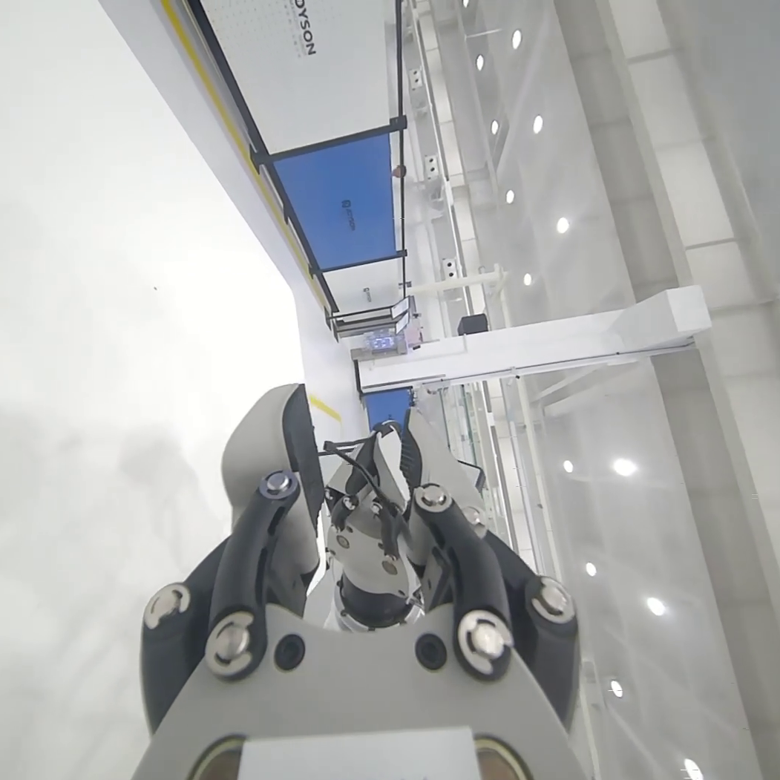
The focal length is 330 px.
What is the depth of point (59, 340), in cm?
19.9
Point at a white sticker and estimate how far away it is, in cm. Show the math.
Pixel: (427, 755)
Endpoints: (242, 755), (475, 755)
Span in the image = 475 - 242 = 233 px
Real span ≈ 3.4 cm
Depth = focal length × real span / span in the image = 330 × 3.4 / 233 = 4.8 cm
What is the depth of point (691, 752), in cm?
265.2
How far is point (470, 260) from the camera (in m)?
4.89
